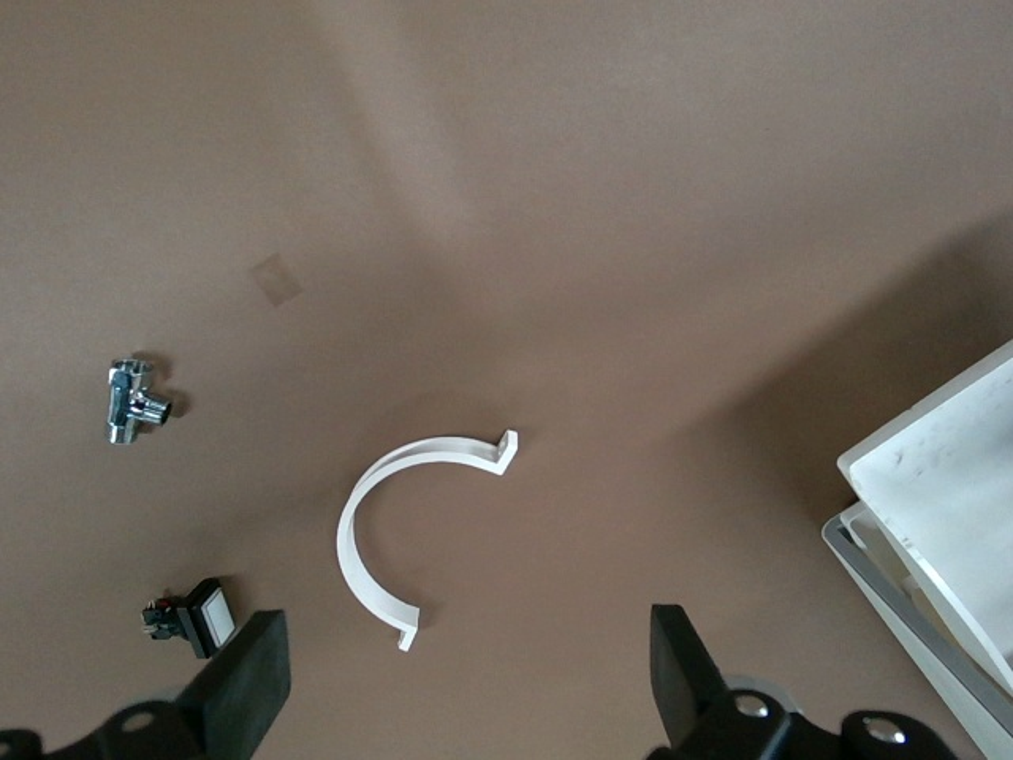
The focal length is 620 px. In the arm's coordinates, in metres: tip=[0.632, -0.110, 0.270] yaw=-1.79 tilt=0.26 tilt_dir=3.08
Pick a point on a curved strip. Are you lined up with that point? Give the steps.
Curved strip: at (491, 458)
Spot straight below the gripper: (478, 340)
Gap right in the picture ≈ 0.006 m
Gap up in the picture ≈ -0.084 m
Picture right, in the arm's axes = (cos(yaw), sin(yaw)) = (cos(-1.79), sin(-1.79)) = (-0.217, -0.976)
Picture up, in the arm's axes = (-sin(yaw), cos(yaw)) = (0.976, -0.217)
Move = gap right × picture right + gap up × picture up = 0.006 × (-0.217, -0.976) + (-0.084) × (0.976, -0.217) = (-0.083, 0.012) m
New position = tip + move = (0.632, -0.110) + (-0.083, 0.012) = (0.549, -0.098) m
Length of the move = √((-0.083)² + 0.012²) = 0.084 m
Lined up (within 0.02 m)? 0.084 ≥ 0.02, so no
